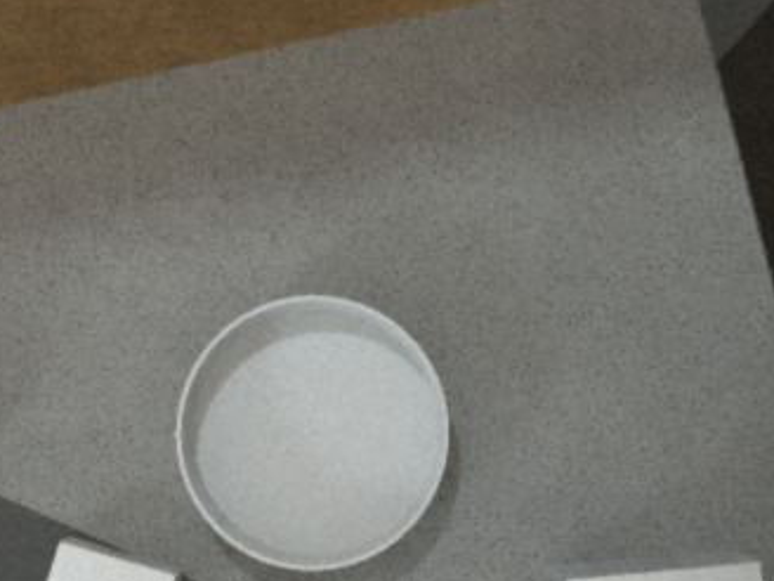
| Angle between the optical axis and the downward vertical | 6 degrees |
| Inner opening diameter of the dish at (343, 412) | 0.114 metres |
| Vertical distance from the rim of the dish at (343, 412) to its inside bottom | 0.022 metres |
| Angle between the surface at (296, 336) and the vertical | 90 degrees |
